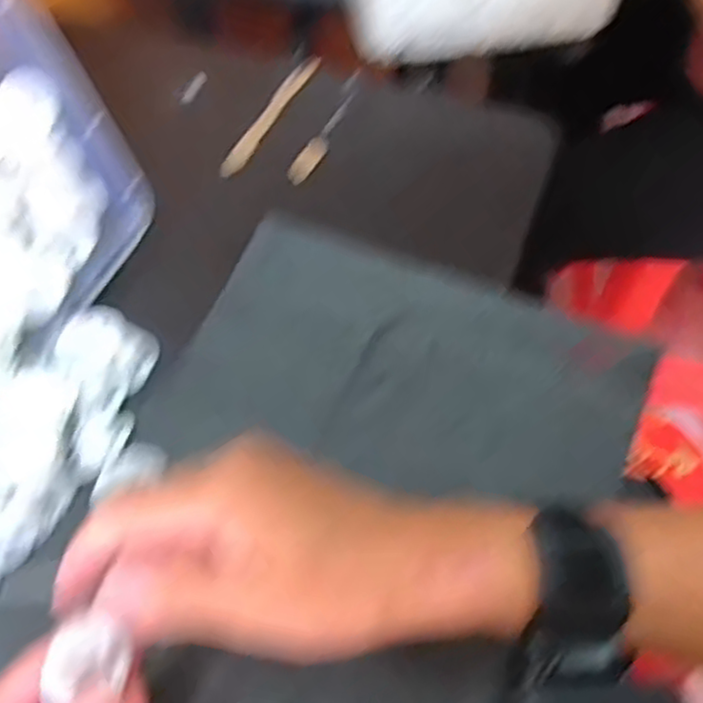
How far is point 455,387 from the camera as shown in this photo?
1.312ft

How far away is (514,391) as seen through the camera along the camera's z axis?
0.394 metres

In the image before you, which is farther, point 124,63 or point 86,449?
point 124,63

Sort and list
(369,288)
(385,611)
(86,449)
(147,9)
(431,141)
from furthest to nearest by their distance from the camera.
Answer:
(147,9) → (431,141) → (369,288) → (86,449) → (385,611)

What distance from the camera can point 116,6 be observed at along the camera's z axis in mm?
729

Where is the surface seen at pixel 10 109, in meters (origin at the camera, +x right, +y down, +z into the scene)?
(-0.192, -0.137, 0.405)

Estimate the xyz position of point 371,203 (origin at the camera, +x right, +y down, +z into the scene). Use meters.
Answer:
(0.017, -0.126, 0.612)

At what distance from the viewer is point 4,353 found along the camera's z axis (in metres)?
0.392

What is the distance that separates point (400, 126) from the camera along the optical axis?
597 mm

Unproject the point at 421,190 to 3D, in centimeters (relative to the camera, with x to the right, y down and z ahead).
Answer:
(5.9, -13.5, 60.4)

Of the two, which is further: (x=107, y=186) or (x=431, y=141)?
(x=431, y=141)

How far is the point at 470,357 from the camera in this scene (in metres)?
0.403

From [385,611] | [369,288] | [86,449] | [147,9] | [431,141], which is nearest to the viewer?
[385,611]

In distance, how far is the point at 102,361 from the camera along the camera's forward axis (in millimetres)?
409

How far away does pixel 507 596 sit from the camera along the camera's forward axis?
0.810 feet

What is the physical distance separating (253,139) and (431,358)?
0.248m

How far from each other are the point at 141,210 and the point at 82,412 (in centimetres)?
14.4

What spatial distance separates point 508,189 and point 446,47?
0.128m

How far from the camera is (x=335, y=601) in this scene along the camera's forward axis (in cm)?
23.9

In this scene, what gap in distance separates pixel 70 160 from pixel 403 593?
12.90 inches

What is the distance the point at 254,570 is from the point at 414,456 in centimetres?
16.5

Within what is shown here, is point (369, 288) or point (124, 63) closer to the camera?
point (369, 288)

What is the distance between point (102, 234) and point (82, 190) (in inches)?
1.12
